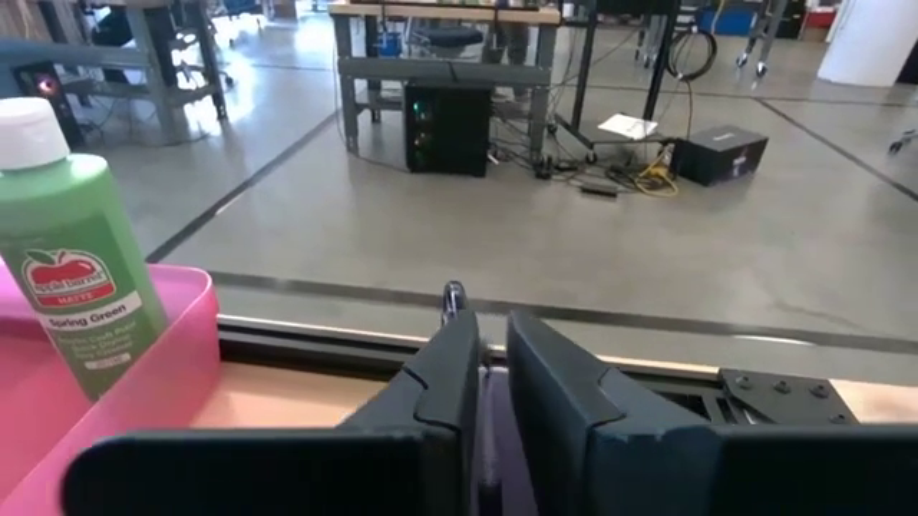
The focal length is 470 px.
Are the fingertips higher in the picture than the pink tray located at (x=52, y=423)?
yes
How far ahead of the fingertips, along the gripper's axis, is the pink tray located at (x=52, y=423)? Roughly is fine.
roughly 106 millimetres
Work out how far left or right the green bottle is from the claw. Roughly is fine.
178 millimetres to the left
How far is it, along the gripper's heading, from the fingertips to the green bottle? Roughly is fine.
roughly 91 millimetres
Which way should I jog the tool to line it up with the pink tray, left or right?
left
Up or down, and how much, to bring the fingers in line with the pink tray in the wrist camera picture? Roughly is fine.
119 millimetres down
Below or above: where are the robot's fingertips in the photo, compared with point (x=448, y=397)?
above
